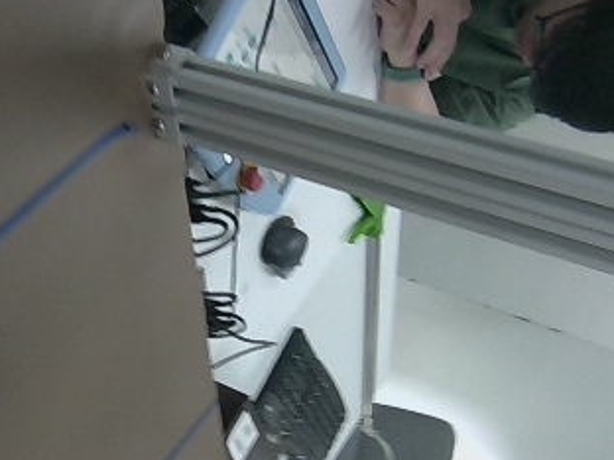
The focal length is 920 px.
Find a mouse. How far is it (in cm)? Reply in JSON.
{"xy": [282, 248], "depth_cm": 117.1}
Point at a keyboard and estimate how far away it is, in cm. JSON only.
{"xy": [300, 411], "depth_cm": 148.7}
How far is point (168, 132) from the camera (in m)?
0.67
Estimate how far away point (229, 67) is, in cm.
63.0
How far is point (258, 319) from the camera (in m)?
1.25
